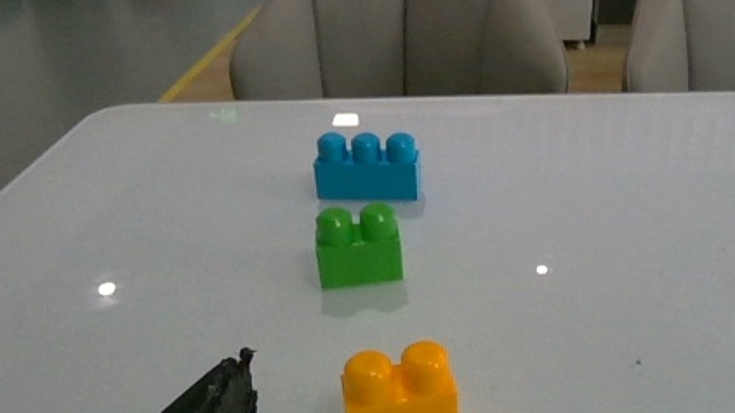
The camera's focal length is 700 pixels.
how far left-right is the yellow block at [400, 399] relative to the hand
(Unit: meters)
0.038 meters left.
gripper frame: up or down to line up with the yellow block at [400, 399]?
Down.
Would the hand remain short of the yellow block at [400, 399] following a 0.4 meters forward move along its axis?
Nope.
